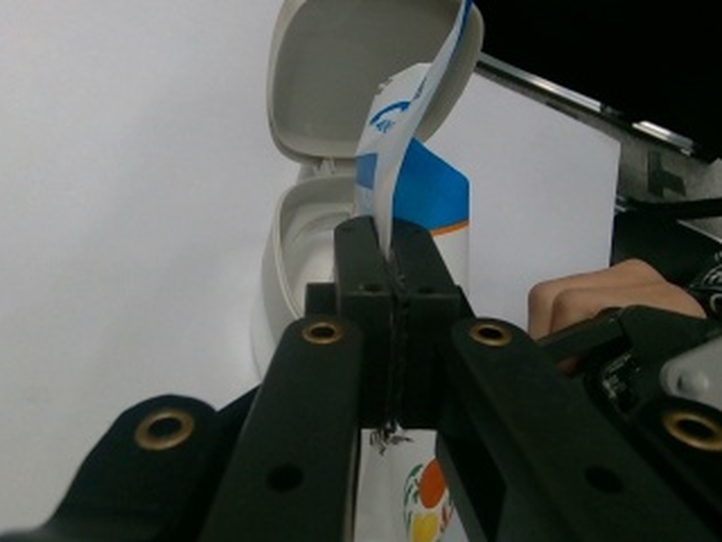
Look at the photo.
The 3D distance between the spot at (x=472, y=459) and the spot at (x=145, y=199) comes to 0.275m.
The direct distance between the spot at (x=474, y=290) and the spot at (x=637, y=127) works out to 1.492m.
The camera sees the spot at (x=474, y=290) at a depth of 0.332m.
